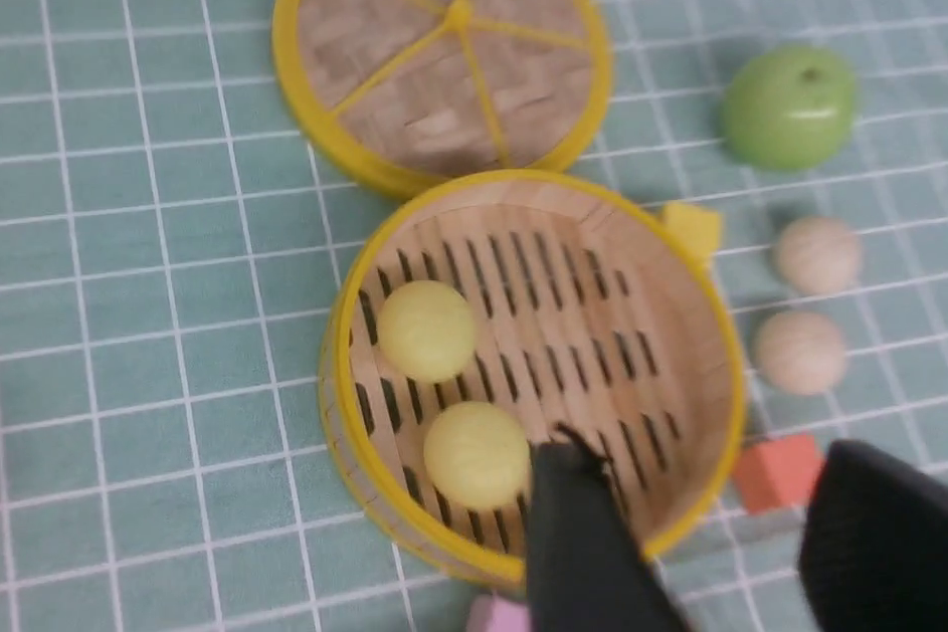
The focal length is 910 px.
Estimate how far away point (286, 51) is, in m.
0.563
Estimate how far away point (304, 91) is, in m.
0.555
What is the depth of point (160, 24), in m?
0.580
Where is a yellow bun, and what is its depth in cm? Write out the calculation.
Pixel: (475, 441)
Opposite edges: (477, 402), (477, 509)
Size in the image = 509 - 402 = 107 px
True size ≈ 5.3 cm
Distance = focal length · true size / size in the image = 910 · 5.3 / 107 = 45.1 cm
